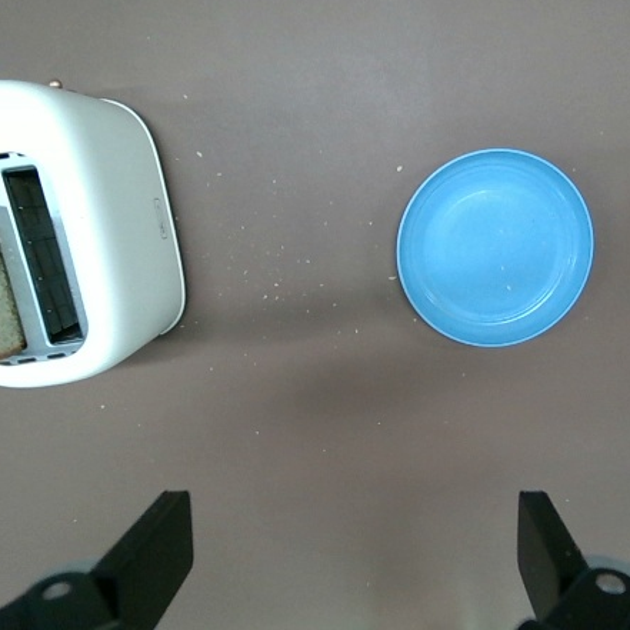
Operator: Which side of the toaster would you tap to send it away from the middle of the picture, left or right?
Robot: right
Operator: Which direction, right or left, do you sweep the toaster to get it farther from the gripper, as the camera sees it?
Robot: left
